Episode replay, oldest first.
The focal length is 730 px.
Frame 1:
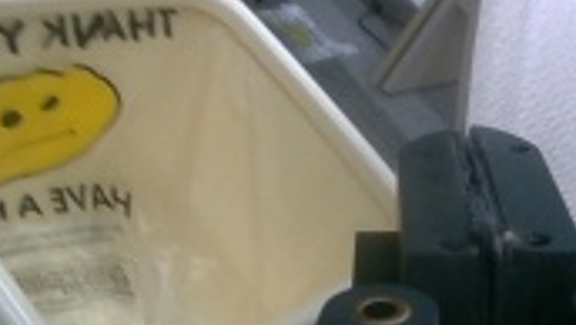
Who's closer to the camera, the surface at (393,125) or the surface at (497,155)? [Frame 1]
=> surface at (497,155)
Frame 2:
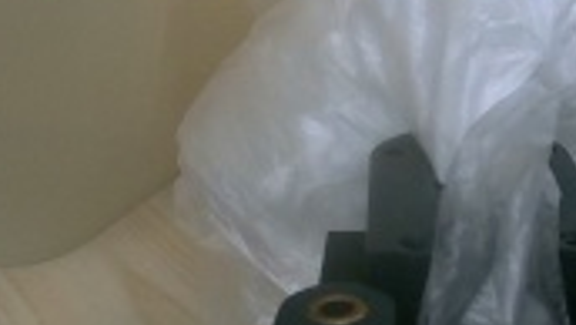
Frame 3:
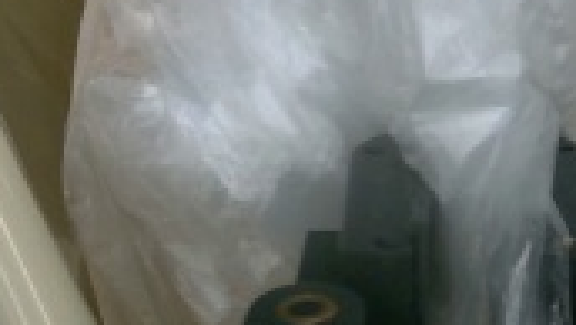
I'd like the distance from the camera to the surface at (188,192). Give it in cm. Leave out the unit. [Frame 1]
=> 36.1
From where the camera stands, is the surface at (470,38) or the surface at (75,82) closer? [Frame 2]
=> surface at (470,38)
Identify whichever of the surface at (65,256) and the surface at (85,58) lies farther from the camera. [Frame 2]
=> surface at (65,256)
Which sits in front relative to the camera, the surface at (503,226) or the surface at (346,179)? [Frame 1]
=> surface at (503,226)
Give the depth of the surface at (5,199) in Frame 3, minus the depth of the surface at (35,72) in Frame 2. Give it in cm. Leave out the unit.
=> -5.6
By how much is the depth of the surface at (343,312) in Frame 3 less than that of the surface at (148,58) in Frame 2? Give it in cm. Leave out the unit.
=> 9.7
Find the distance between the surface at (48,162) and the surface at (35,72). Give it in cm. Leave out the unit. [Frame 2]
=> 2.8
